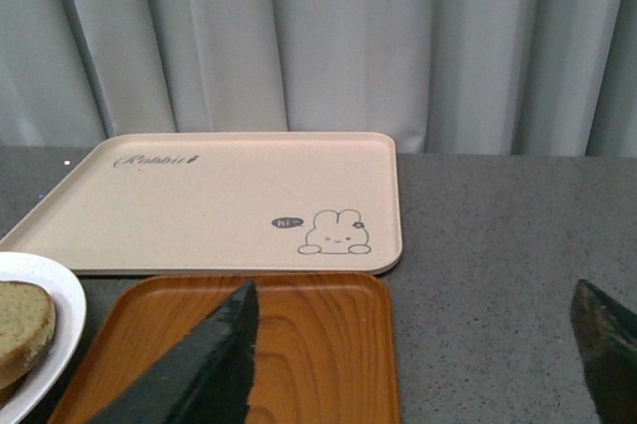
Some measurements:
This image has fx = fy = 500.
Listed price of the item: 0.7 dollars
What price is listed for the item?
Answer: 0.7 dollars
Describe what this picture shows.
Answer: Two trays, one pale with a rabbit drawing and one brown with wood grain, lie on a speckled grey surface in front of a curtain, with a plate of bread-like food at the left.
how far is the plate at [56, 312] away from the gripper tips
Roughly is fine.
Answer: About 38 centimetres
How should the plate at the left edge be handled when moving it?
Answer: Hold it by the rim and keep it level so the food on it does not slide off.
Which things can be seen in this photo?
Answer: A beige tray, a brown wood-grain tray, a white plate with a piece of bread-like food, a grey curtain and dark gripper fingers.
